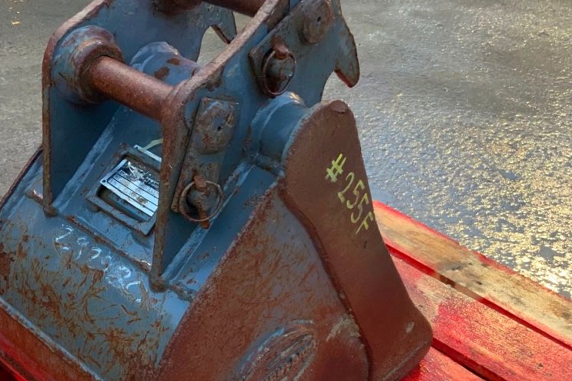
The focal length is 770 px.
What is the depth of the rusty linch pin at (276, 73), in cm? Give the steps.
Endpoints: (284, 45), (269, 96)
Real span ~ 4.6 cm
Span in the image = sqrt((284 - 269)**2 + (96 - 45)**2) = 53 px
Depth = focal length * real span / span in the image = 770 * 4.6 / 53 = 66.8 cm
